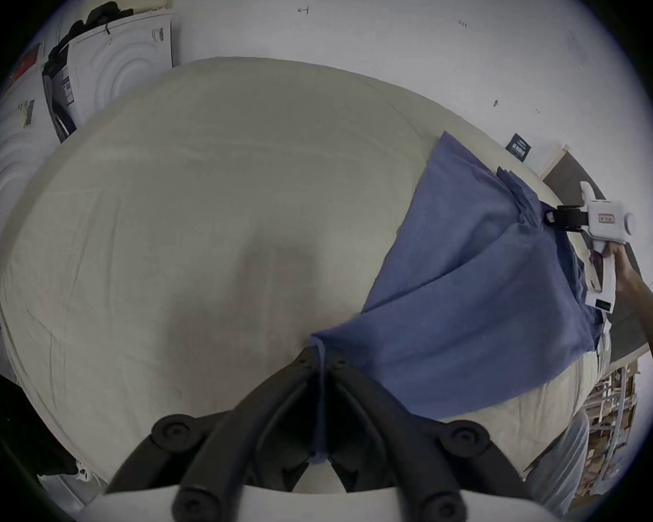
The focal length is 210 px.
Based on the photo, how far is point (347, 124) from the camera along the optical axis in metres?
0.23

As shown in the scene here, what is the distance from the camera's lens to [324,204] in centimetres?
15.2

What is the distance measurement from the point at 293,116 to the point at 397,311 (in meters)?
0.25

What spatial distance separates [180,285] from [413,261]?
0.534 ft

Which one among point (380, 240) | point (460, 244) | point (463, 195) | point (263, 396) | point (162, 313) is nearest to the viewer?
point (263, 396)

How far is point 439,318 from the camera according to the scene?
135 mm

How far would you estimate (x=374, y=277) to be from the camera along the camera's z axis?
5.23 inches

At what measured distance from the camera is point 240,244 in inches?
4.83

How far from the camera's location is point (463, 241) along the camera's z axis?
175mm

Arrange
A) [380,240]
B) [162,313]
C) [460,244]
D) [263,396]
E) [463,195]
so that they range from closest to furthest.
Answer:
[263,396] → [162,313] → [380,240] → [460,244] → [463,195]

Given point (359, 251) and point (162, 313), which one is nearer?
point (162, 313)

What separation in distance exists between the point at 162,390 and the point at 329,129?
0.933 ft

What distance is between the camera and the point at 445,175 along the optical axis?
0.746ft

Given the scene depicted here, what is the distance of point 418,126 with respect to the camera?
0.31 meters

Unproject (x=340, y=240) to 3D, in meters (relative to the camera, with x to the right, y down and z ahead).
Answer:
(0.010, -0.014, 0.140)

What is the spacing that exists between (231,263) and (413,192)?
6.95 inches

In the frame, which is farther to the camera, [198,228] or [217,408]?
[198,228]

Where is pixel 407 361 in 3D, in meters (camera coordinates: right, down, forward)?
(0.055, 0.067, 0.122)

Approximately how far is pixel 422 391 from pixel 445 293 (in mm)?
77

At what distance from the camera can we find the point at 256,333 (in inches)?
3.99

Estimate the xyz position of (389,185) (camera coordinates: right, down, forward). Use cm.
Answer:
(6.1, -7.2, 18.3)

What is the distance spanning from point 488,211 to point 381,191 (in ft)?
0.54

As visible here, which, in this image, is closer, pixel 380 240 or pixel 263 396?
pixel 263 396
